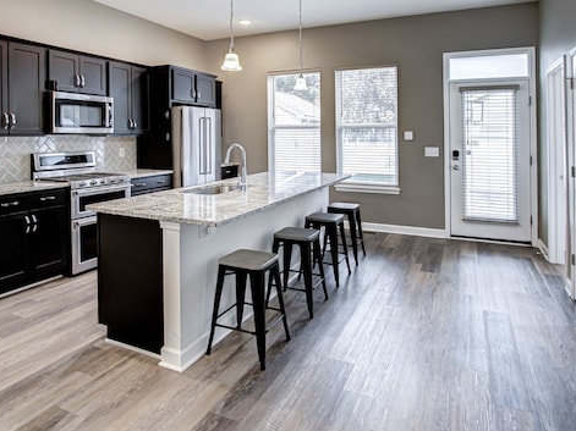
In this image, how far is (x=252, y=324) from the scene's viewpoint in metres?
3.43

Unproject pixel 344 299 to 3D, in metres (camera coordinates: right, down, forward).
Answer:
(0.47, 0.71, 3.93)

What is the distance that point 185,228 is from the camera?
2.69m

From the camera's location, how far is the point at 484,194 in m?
6.13

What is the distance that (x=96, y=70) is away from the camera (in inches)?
199

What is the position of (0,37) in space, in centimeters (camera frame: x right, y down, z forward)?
(-253, -157, 399)

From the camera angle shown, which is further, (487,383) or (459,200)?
(459,200)

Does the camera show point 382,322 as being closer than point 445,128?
Yes

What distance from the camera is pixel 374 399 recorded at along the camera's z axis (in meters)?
2.42

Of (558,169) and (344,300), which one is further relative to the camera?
(558,169)

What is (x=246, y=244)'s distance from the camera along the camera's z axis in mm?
3510

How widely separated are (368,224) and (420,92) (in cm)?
193

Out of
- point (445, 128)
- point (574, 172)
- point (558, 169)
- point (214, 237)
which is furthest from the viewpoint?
point (445, 128)

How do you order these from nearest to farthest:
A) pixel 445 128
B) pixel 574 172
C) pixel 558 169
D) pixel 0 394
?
pixel 0 394 → pixel 574 172 → pixel 558 169 → pixel 445 128

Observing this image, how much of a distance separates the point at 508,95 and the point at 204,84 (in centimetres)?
398

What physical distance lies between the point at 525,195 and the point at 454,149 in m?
1.02

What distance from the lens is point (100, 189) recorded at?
4.73 m

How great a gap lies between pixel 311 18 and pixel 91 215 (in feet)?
12.9

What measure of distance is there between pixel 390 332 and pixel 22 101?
382 centimetres

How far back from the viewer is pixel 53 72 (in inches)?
178

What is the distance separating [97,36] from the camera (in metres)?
5.47

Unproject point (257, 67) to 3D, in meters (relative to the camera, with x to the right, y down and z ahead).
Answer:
(-0.48, -2.29, 7.24)

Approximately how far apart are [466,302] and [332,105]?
3843mm
